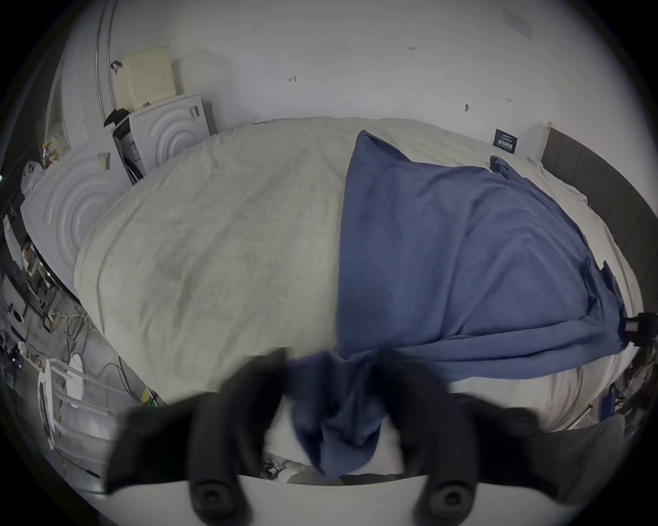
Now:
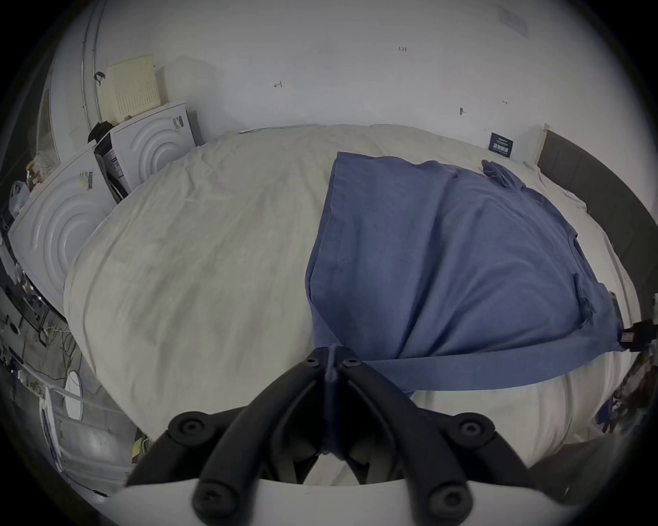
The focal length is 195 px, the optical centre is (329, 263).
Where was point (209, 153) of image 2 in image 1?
[227, 139]
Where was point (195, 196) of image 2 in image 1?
[221, 168]
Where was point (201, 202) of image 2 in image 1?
[227, 173]
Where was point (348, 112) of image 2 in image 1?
[359, 107]
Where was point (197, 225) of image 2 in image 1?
[225, 188]
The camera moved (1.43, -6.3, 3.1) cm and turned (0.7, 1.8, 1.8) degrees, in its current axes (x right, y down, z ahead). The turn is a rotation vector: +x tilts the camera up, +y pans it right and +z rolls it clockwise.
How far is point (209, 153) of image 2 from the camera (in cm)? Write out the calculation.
Same point in image 1: (227, 139)
Lens distortion: too large to triangulate
Depth by eye ≈ 58.2 cm
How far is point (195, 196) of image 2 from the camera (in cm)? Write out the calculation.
Same point in image 1: (221, 168)
Lens distortion: too large to triangulate
Depth by eye ≈ 33.1 cm
